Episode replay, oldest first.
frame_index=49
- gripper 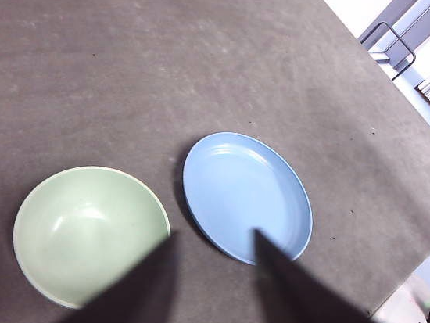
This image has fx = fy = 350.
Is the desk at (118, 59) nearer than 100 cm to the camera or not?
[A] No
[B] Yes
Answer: B
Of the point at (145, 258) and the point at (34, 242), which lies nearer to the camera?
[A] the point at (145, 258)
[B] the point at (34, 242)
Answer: A
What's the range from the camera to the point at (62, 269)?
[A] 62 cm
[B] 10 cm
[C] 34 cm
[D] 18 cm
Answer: C
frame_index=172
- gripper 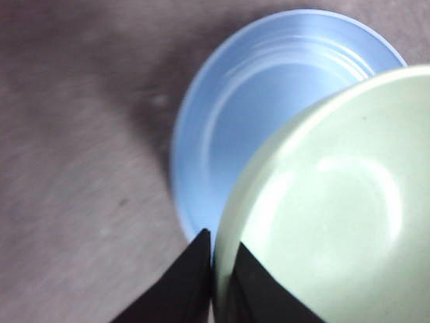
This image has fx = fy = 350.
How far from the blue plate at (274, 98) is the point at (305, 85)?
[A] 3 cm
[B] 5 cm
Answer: A
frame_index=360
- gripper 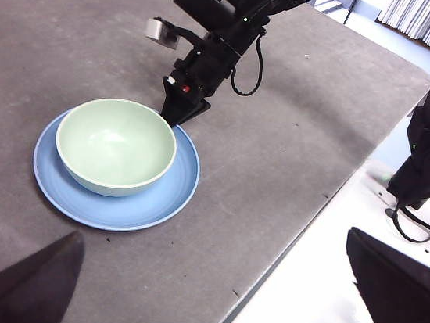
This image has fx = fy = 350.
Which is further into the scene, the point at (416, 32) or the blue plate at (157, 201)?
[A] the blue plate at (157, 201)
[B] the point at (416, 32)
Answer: B
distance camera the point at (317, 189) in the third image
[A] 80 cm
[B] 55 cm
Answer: B
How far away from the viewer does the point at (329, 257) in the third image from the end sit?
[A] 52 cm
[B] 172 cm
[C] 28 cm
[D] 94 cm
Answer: A
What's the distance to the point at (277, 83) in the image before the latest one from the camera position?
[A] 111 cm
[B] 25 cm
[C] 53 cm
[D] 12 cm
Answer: B
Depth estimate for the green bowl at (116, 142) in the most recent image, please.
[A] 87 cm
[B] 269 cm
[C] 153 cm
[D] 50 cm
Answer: D
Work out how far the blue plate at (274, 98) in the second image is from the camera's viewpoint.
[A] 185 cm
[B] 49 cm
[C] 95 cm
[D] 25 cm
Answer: D
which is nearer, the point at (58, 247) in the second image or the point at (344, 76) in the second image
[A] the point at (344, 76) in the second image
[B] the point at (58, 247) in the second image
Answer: B
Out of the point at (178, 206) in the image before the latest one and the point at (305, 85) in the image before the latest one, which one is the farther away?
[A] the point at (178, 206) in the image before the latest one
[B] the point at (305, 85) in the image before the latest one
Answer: B
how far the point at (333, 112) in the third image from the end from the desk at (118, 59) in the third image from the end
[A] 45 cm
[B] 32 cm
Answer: A
